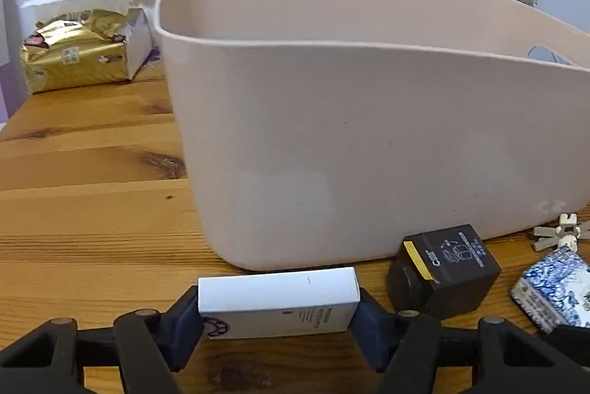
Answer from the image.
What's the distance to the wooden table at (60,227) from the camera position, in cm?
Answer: 21.7 cm.
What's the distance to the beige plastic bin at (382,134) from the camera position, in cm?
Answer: 13.2 cm.
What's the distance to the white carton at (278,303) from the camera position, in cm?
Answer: 12.4 cm.
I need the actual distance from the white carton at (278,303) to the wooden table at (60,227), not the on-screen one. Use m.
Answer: 0.167 m.
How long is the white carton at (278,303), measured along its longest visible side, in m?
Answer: 0.053 m.
